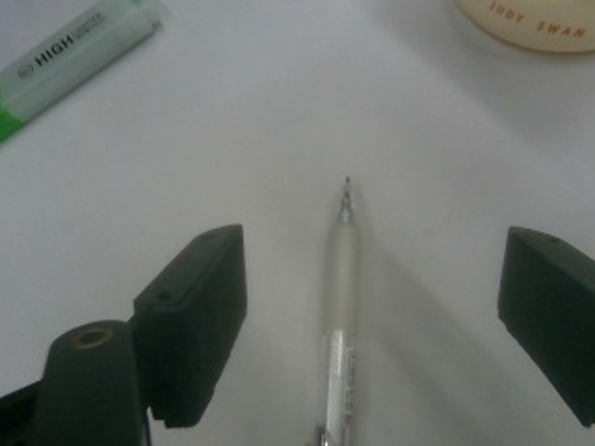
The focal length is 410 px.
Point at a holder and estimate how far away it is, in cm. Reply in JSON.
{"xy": [566, 23], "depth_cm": 15.3}
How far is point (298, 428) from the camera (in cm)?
13.5
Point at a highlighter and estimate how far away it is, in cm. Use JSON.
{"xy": [43, 77], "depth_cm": 18.2}
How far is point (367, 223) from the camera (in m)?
0.157
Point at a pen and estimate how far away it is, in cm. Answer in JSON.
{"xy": [343, 307], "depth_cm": 14.6}
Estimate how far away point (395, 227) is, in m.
0.155
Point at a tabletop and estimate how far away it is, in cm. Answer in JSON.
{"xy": [222, 131], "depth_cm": 17.7}
